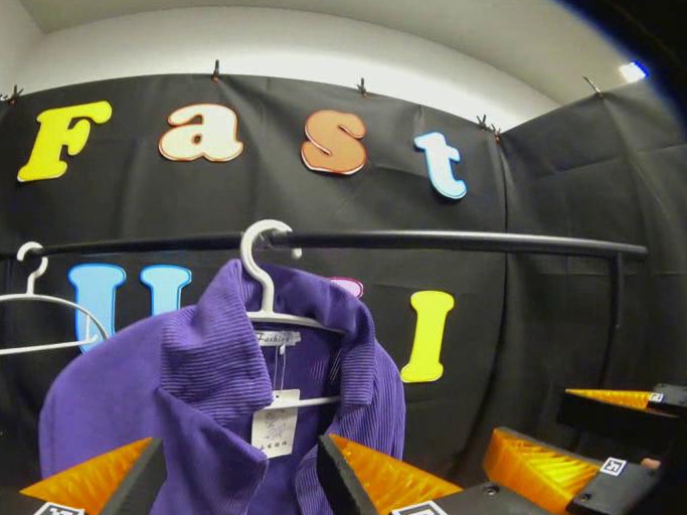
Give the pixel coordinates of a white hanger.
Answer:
[268,295]

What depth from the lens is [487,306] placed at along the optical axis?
0.975m

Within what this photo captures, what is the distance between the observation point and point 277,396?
0.287 m

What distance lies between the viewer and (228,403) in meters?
0.214

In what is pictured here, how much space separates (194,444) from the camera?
7.70 inches

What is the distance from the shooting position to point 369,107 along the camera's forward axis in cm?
98.3

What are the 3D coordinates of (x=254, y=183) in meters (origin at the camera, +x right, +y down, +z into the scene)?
(-0.223, -0.225, 0.806)

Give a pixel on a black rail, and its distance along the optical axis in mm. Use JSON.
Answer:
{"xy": [403, 242], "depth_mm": 251}

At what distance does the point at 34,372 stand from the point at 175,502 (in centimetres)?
71.4

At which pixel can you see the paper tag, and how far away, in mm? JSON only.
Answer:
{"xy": [275, 428], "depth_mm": 283}

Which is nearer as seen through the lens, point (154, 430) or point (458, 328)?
point (154, 430)

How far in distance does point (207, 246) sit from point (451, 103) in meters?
1.357

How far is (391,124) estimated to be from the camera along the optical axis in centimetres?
98.0

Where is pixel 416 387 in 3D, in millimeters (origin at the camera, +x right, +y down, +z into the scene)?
(235, 407, 846)

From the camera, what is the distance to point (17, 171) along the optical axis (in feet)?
1.752

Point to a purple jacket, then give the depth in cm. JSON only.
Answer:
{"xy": [203, 446], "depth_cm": 19.7}

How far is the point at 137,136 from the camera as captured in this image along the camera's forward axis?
703mm

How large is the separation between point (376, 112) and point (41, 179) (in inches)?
41.61

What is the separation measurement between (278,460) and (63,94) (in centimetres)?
126.8

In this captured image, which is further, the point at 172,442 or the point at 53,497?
the point at 172,442

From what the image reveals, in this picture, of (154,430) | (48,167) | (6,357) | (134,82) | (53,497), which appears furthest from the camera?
(134,82)
